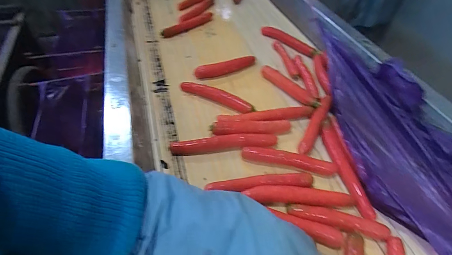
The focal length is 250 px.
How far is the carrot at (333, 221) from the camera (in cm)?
51.9
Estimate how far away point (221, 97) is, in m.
0.764
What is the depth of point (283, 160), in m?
0.607
